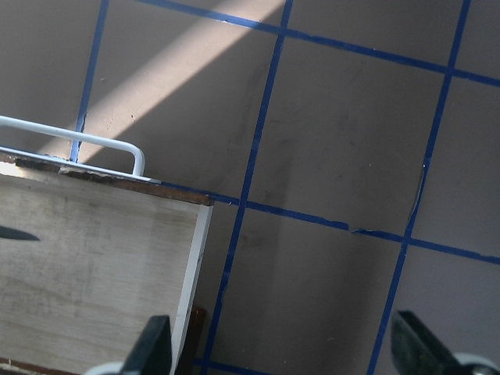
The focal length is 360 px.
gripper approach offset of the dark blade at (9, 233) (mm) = 226
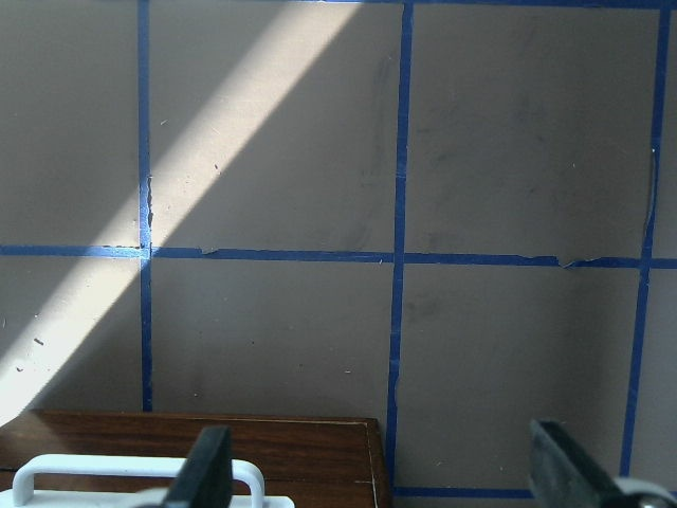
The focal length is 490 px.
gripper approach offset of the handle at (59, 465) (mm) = 157
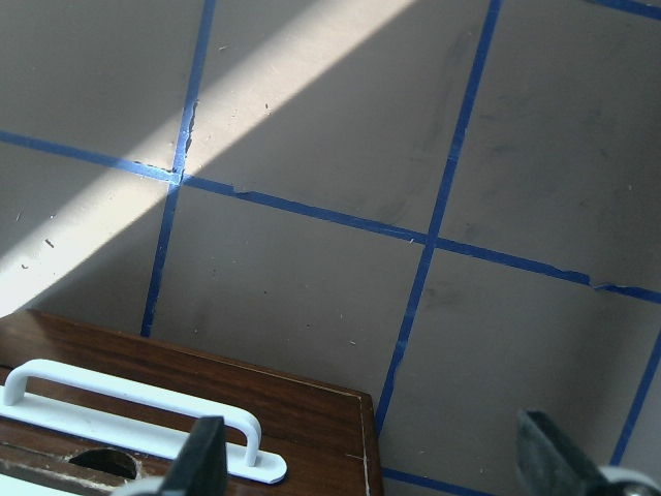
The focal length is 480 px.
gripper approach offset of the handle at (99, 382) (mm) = 141
